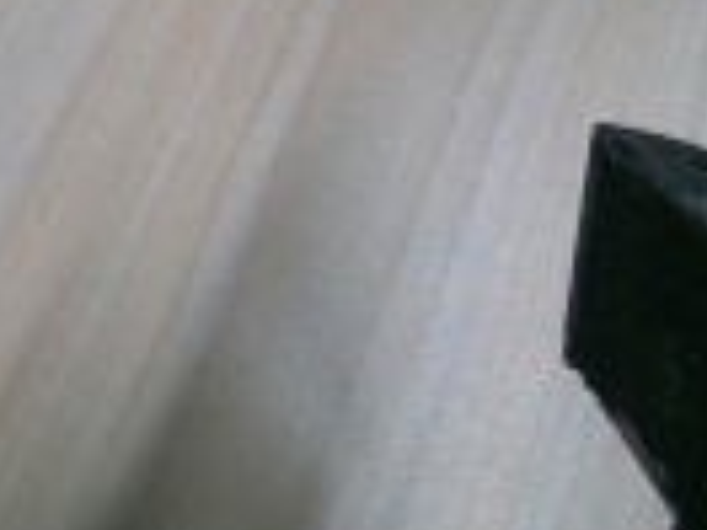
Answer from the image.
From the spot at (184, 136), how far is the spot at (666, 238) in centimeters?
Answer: 7.3
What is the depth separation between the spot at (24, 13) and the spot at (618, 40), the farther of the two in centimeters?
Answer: 3.1
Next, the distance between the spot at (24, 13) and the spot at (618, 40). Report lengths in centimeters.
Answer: 8.5
